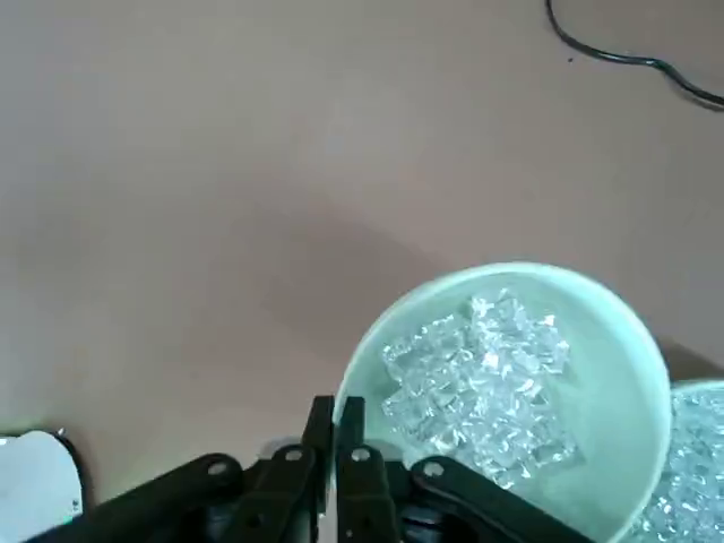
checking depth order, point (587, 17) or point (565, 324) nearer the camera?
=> Should be point (565, 324).
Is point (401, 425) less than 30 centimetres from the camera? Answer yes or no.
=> Yes.
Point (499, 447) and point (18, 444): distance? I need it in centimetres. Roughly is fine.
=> My estimate is 63 centimetres.
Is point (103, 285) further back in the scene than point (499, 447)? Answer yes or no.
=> Yes.
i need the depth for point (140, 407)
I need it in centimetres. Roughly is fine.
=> Around 51 centimetres.
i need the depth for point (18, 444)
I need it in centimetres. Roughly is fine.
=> Estimated at 55 centimetres.
